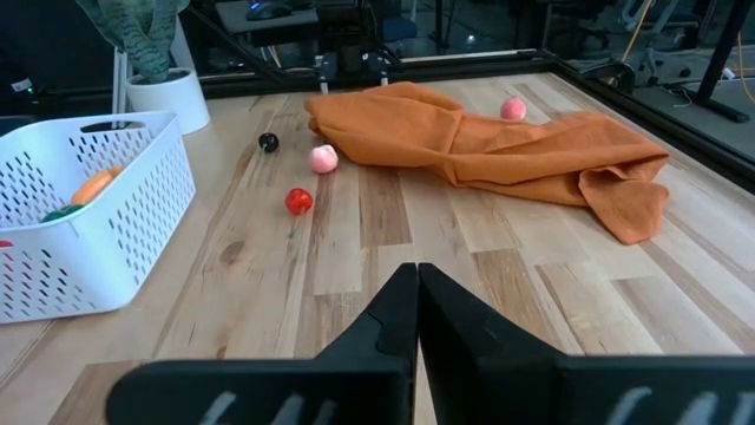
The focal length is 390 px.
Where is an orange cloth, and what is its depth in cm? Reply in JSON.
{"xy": [572, 161], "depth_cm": 34.8}
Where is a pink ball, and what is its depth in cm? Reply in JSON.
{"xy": [323, 157], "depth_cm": 42.6}
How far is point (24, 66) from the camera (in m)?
0.677
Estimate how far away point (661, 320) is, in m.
0.247
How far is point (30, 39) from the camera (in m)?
0.669
